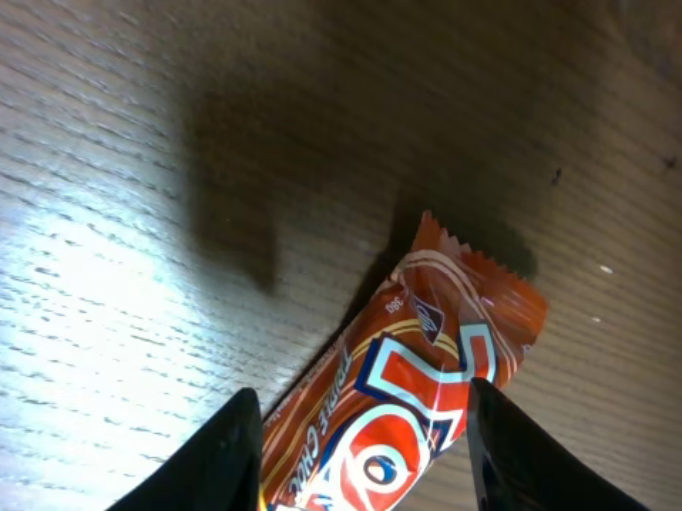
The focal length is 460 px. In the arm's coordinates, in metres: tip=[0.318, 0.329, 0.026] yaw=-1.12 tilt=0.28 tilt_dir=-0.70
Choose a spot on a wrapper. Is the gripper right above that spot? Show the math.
Wrapper: at (368, 419)
Going straight down, the gripper lands at: (329, 363)
Gap right in the image: about 0.006 m
Gap up in the image: about -0.010 m
Image right, in the arm's axes = (cos(yaw), sin(yaw)) = (cos(-1.12), sin(-1.12)) = (0.436, -0.900)
Image up, in the arm's axes = (-sin(yaw), cos(yaw)) = (0.900, 0.436)
Move = gap right * image right + gap up * image up = 0.006 * (0.436, -0.900) + (-0.010) * (0.900, 0.436) = (-0.006, -0.010) m
Target = tip + move = (0.318, 0.329) + (-0.006, -0.010) = (0.312, 0.319) m
Distance to move = sqrt((-0.006)^2 + (-0.010)^2) = 0.012 m
Lined up (within 0.02 m)? 0.012 < 0.02, so yes
